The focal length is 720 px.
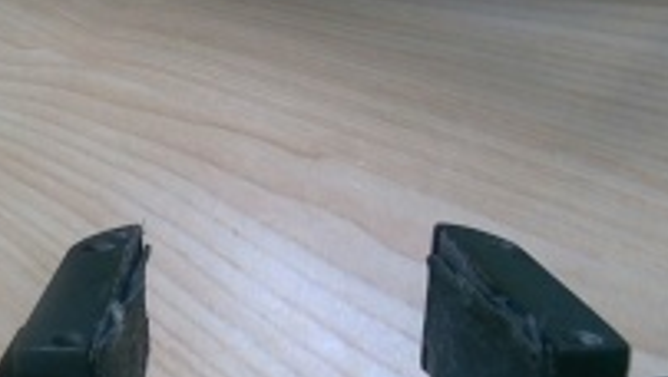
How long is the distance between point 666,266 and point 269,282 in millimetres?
96

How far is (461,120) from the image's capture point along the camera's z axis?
0.216 m

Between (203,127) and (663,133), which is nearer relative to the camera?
(663,133)

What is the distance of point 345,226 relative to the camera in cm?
20.2

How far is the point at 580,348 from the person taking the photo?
72mm

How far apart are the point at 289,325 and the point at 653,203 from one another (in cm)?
9.3

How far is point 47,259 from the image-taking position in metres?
0.223

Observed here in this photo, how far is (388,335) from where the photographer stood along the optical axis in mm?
178

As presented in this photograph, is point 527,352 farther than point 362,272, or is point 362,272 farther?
point 362,272

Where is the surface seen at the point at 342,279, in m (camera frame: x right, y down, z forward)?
(0.002, 0.024, 0.192)

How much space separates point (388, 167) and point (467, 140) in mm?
23

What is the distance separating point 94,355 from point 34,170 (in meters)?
0.207

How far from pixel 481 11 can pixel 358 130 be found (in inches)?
2.28

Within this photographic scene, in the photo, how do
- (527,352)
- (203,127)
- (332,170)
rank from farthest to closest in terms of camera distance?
(203,127), (332,170), (527,352)

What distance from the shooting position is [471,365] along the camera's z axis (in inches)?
3.52

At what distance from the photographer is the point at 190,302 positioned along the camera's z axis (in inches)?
7.83

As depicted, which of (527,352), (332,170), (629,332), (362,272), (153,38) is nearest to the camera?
(527,352)

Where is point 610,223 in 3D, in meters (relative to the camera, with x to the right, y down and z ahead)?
(0.066, 0.009, 0.184)

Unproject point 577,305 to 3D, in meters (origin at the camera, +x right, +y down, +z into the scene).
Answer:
(0.025, 0.013, 0.080)

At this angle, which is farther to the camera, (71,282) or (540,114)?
(540,114)

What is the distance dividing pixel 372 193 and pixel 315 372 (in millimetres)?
56

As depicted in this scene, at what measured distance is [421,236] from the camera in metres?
0.194

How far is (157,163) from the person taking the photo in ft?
0.779
